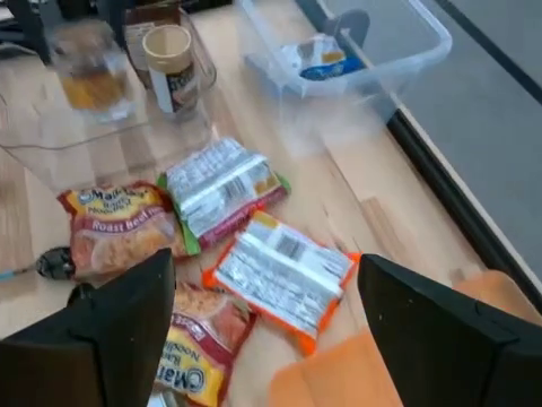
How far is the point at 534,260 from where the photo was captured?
4.721 feet

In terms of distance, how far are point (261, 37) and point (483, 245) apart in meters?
0.34

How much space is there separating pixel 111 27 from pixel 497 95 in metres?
2.04

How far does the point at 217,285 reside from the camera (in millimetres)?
388

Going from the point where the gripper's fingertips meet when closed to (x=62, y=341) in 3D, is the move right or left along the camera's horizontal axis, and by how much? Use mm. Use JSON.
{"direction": "left", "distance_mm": 32}

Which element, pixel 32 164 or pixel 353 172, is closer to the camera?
pixel 32 164

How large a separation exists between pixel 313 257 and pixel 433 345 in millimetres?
326

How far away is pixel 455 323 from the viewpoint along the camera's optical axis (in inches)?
2.75

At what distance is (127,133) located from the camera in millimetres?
484

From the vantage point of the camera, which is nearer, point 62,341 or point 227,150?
point 62,341

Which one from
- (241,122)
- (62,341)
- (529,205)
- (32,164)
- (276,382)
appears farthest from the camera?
(529,205)

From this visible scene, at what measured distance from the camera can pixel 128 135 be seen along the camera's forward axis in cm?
48.4

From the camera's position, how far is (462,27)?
2.08m

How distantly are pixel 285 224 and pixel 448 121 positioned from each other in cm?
156.2

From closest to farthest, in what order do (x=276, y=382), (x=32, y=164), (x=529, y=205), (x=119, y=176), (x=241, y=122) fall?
(x=276, y=382)
(x=32, y=164)
(x=119, y=176)
(x=241, y=122)
(x=529, y=205)

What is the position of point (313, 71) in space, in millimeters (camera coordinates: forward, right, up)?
(516, 57, 182)

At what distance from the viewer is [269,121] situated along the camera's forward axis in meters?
0.53

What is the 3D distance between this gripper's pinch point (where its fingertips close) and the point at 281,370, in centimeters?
28.3

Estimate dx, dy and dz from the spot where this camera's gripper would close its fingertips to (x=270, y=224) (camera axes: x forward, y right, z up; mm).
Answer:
(311, -1, -5)

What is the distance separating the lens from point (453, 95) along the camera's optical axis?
1.82 meters

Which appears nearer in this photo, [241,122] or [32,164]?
[32,164]

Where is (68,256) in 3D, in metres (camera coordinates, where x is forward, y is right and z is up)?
(0.391, -0.228, -0.059)

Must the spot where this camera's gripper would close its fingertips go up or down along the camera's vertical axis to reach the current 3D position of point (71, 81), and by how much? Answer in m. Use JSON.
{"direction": "up", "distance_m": 0.091}

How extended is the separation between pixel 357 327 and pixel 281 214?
154mm

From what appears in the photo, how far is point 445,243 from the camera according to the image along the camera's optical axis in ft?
1.50

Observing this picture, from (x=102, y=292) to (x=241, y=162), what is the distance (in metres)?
0.37

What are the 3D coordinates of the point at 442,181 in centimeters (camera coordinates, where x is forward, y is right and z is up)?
(48.2, 21.3, 2.8)
